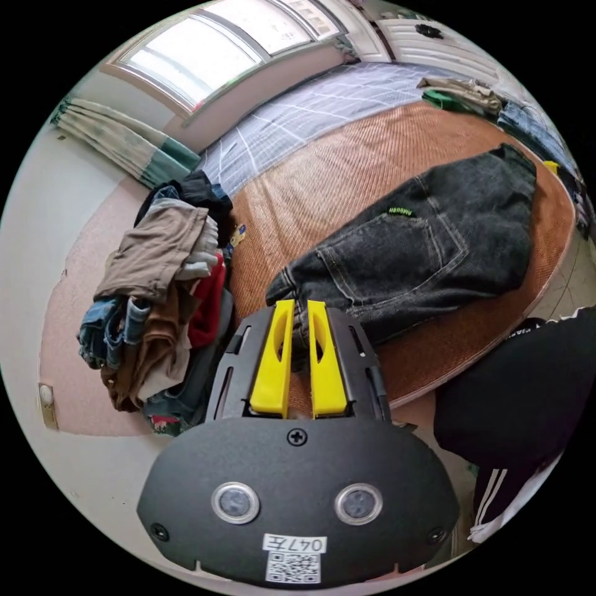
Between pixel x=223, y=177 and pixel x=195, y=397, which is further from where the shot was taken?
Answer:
pixel x=223, y=177
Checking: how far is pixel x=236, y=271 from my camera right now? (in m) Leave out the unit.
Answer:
0.865
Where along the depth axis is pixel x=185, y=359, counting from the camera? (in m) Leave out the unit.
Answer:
0.467
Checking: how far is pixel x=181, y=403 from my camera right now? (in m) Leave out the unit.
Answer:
0.438
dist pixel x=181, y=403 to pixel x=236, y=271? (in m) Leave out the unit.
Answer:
0.654
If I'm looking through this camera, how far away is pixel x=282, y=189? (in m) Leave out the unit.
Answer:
0.903
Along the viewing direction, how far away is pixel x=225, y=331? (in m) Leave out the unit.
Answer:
0.660
